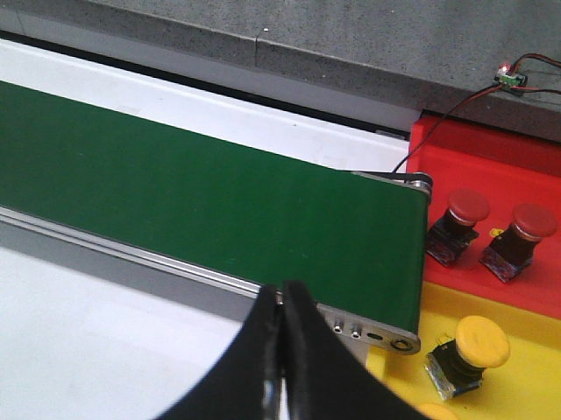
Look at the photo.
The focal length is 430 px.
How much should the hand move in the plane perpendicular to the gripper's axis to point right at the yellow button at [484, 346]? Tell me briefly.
Just 0.139 metres to the right and 0.130 metres down.

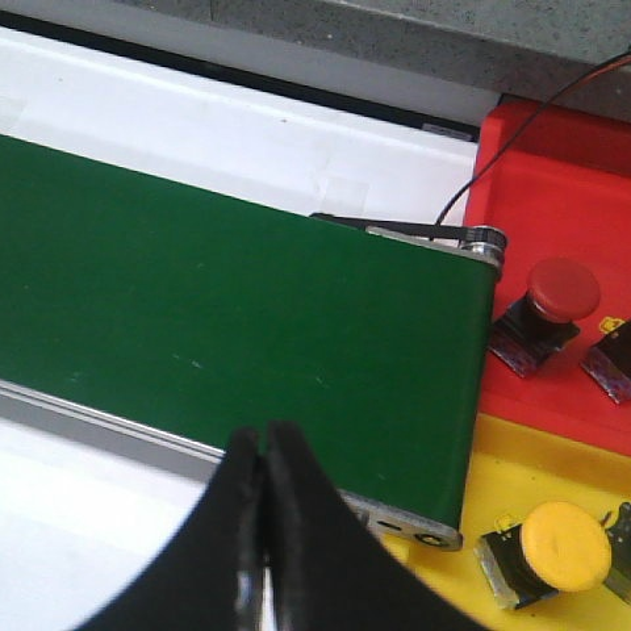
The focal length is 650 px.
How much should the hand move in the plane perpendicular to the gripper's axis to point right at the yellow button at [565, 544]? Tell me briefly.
Just 0.128 metres to the right and 0.126 metres down.

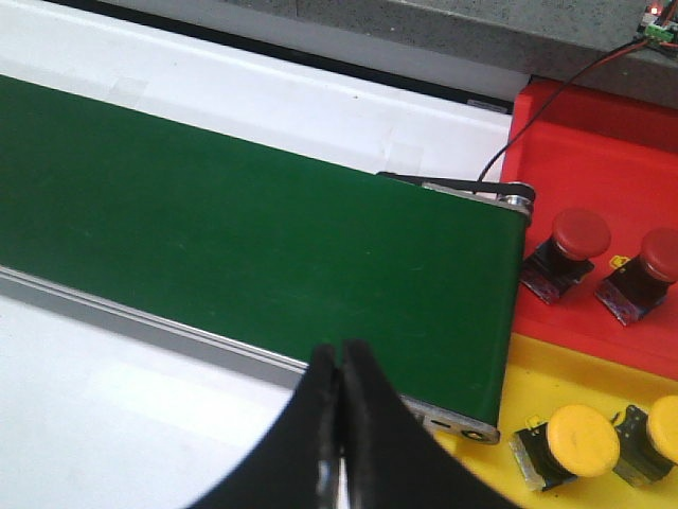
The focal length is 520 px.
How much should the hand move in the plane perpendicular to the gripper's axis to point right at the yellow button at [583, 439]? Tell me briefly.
Just 0.128 metres to the right and 0.126 metres down.

